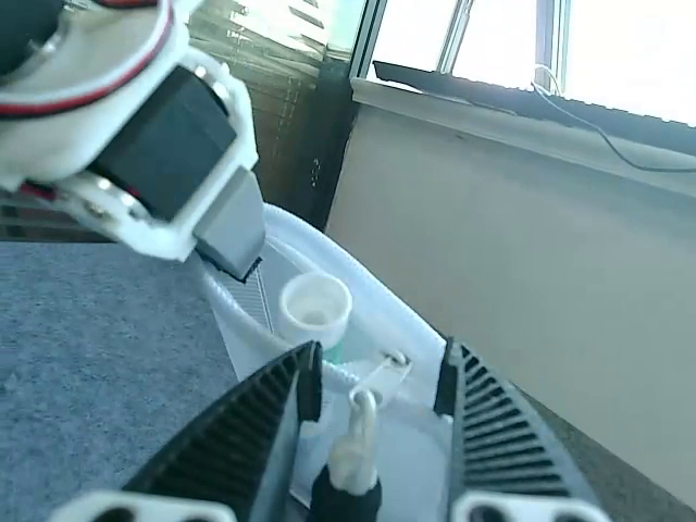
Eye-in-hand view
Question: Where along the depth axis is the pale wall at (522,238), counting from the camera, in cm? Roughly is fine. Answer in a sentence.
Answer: The estimated depth of the pale wall at (522,238) from the camera is 53 cm.

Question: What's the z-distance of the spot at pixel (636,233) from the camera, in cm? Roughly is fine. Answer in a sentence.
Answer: The estimated depth of the spot at pixel (636,233) from the camera is 45 cm.

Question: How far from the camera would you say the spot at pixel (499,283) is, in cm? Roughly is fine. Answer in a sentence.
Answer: Relative to the camera, the spot at pixel (499,283) sits at a depth of 55 cm.

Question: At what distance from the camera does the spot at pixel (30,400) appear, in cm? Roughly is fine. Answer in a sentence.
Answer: The z-distance from the camera to the spot at pixel (30,400) is 31 cm.

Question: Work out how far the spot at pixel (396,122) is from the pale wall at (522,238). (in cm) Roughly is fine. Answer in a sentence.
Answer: The 3D distance between the spot at pixel (396,122) and the pale wall at (522,238) comes to 25 cm.

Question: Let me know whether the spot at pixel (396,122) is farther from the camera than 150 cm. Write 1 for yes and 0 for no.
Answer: 0

